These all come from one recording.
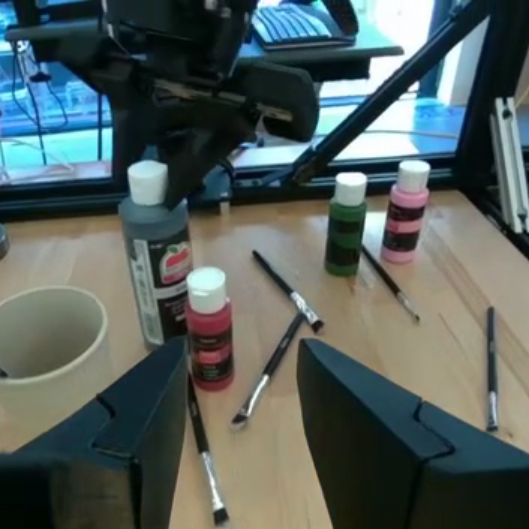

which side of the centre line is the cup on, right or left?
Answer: Left.
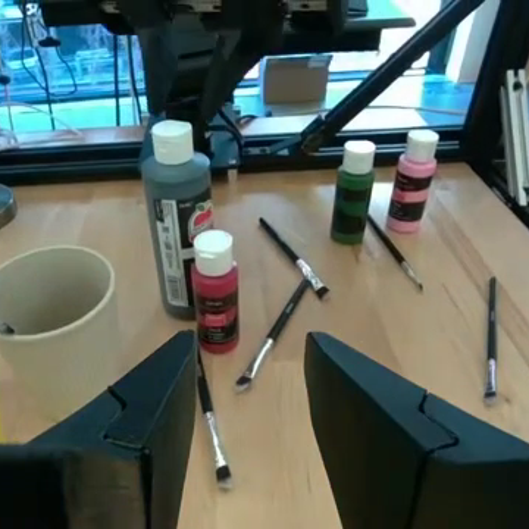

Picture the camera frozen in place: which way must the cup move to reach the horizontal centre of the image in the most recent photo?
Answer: Right.
